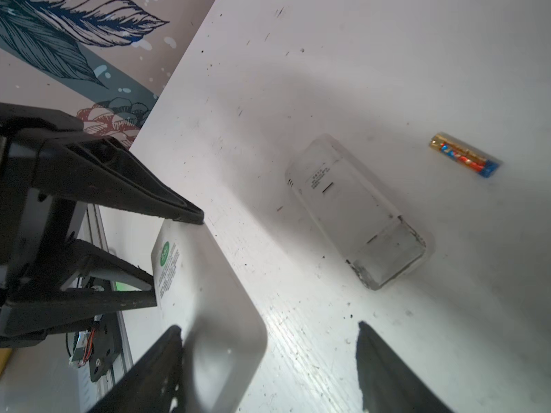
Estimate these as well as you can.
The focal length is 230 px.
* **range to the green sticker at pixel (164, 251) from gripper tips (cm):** 9.0
